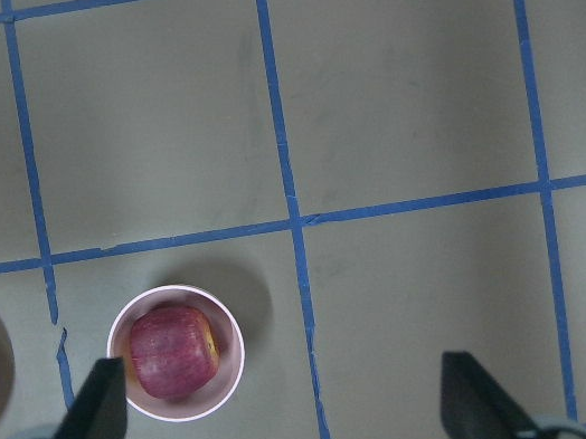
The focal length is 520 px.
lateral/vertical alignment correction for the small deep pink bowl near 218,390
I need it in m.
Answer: Left 0.04 meters; down 0.16 meters.
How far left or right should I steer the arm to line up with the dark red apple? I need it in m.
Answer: Left 0.07 meters.
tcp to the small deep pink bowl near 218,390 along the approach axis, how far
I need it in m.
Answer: 0.29 meters.
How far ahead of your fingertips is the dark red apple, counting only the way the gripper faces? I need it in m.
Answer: 0.27 meters.
